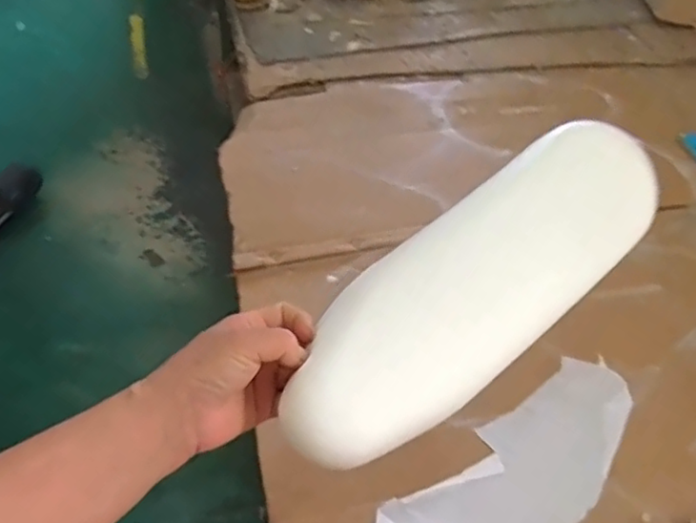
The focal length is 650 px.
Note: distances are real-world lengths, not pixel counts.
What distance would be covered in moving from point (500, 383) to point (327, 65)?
0.63 m

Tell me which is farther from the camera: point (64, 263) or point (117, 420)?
point (64, 263)

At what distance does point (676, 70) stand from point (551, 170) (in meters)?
0.87

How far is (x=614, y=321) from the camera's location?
78.8cm

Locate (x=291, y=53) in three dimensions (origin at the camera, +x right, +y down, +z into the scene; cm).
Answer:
(-9.8, -35.7, 111.6)

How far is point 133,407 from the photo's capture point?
39.1cm

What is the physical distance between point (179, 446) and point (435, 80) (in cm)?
84.0

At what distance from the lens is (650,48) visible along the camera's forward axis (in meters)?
1.21

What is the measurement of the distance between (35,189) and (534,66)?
4.435 feet

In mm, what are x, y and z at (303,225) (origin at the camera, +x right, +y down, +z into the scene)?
(-60, -48, 880)

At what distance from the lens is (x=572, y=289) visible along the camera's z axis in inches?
19.71

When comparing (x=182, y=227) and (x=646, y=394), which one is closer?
(x=646, y=394)

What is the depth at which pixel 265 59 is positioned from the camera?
3.583ft

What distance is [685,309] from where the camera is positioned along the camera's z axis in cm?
80.3

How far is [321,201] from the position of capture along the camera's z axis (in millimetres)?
902

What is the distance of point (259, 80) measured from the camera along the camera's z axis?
3.511 feet

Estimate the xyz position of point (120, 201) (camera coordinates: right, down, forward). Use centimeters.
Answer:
(-63.8, -16.7, 182.0)

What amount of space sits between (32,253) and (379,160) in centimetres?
119.9

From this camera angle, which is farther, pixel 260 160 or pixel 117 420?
pixel 260 160

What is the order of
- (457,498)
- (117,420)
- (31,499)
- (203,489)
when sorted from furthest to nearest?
(203,489)
(457,498)
(117,420)
(31,499)

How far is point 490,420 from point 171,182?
4.965 ft

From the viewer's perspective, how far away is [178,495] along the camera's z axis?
1.35m

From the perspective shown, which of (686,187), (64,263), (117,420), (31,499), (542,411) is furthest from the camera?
(64,263)
